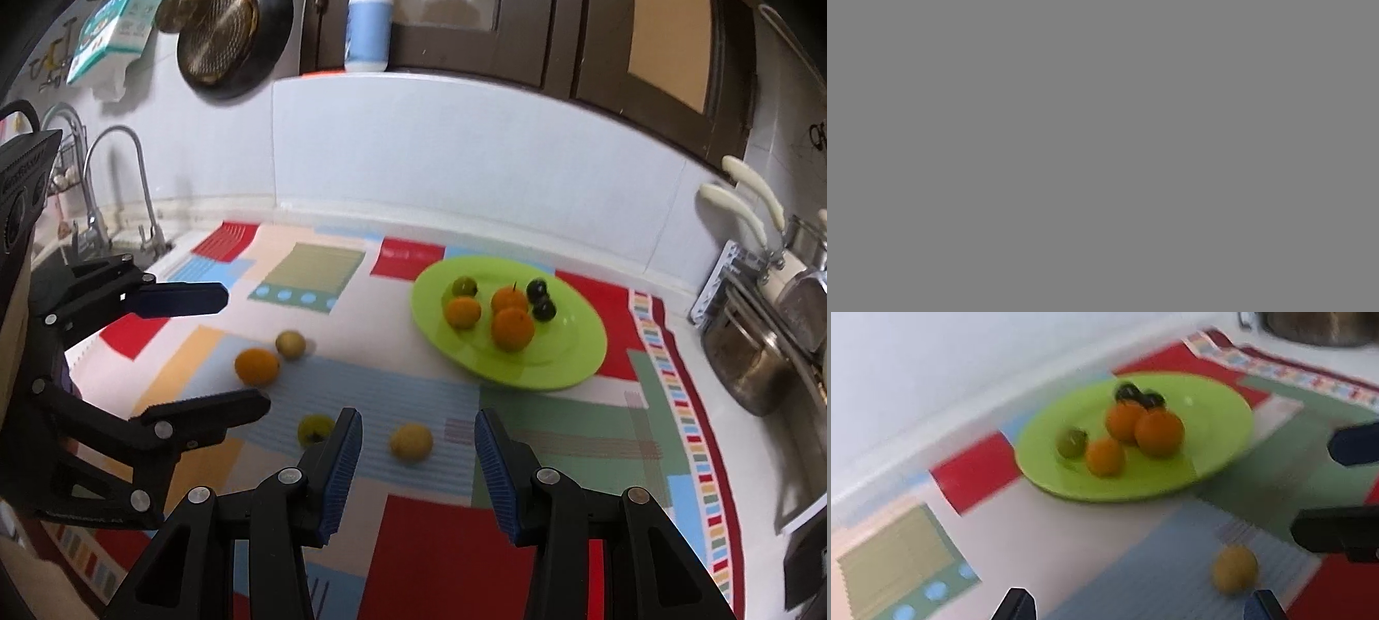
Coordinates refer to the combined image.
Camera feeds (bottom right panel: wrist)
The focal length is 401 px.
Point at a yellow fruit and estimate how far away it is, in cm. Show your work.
Position in the image: (1233, 569)
Endpoints: (1235, 543), (1235, 596)
Size in pixels = 596 − 543 = 53 px
True size ≈ 2.9 cm
Distance from the camera = focal length × true size / size in pixels = 401 × 2.9 / 53 = 21.9 cm
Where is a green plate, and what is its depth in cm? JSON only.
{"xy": [1209, 442], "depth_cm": 33.1}
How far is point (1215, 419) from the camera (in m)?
0.358
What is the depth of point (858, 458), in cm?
31.2
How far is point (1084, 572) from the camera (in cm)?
25.2
